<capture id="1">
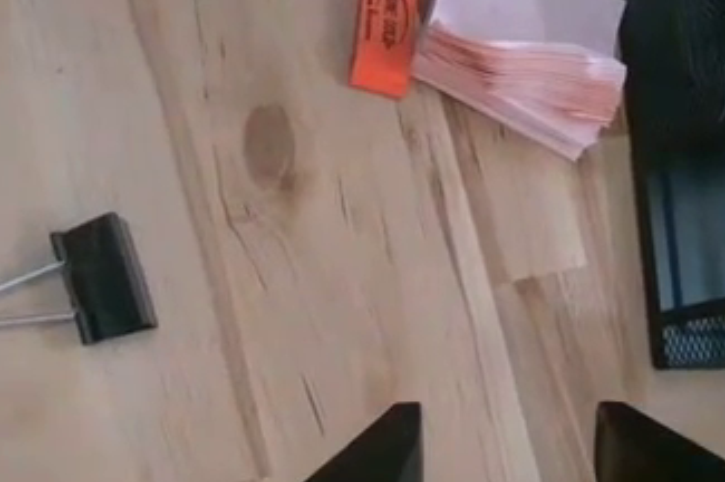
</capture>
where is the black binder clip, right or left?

Left

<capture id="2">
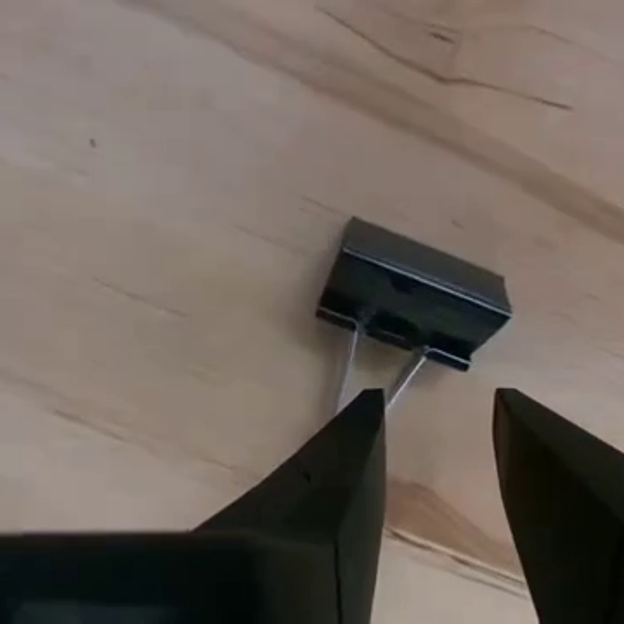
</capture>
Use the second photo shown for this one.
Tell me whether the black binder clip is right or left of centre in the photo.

Right

